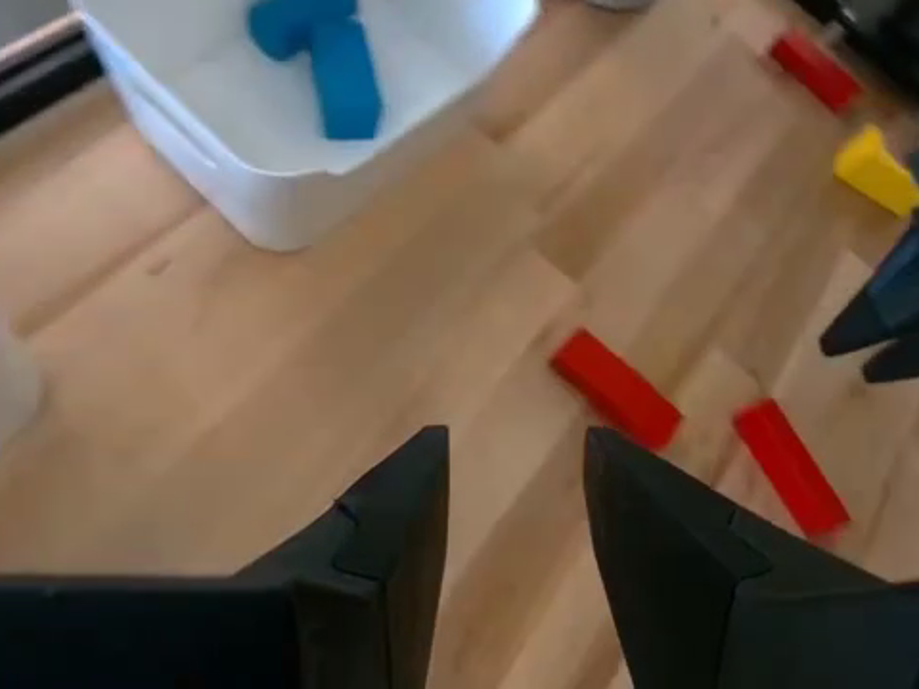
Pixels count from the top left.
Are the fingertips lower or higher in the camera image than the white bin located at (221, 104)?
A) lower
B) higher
A
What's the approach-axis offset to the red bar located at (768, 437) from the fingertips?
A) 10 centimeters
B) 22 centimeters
B
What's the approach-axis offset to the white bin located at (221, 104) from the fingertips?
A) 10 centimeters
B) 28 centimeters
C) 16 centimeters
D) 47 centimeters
B
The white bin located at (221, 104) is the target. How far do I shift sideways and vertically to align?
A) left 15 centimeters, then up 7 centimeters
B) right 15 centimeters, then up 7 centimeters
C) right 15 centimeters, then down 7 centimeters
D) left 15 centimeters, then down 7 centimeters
A
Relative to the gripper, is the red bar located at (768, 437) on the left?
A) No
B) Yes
A
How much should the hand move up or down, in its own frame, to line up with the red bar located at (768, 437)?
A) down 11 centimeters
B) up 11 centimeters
A
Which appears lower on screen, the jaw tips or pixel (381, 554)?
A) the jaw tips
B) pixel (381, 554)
B
